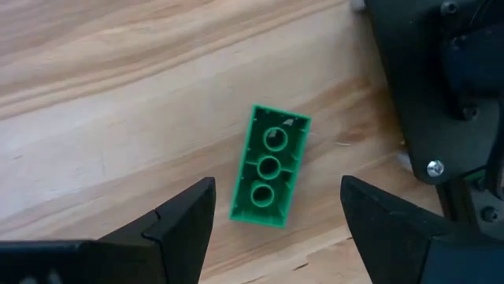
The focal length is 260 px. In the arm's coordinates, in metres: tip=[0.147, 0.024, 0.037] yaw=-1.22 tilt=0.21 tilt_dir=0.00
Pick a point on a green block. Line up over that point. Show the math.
Green block: at (269, 166)
Spot straight below the gripper: (270, 163)
Offset right in the image ≈ 0.000 m
Offset up in the image ≈ -0.002 m
Image right, in the arm's axes = (cos(yaw), sin(yaw)) = (cos(-1.22), sin(-1.22)) = (0.344, -0.939)
Image up, in the arm's axes = (-sin(yaw), cos(yaw)) = (0.939, 0.344)
Move = offset right × image right + offset up × image up = 0.000 × (0.344, -0.939) + (-0.002) × (0.939, 0.344) = (-0.002, -0.001) m
New position = tip + move = (0.147, 0.024) + (-0.002, -0.001) = (0.145, 0.023) m
Length of the move = √((-0.002)² + (-0.001)²) = 0.002 m
Lined up before moving (within 0.02 m)? 0.002 < 0.02, so yes
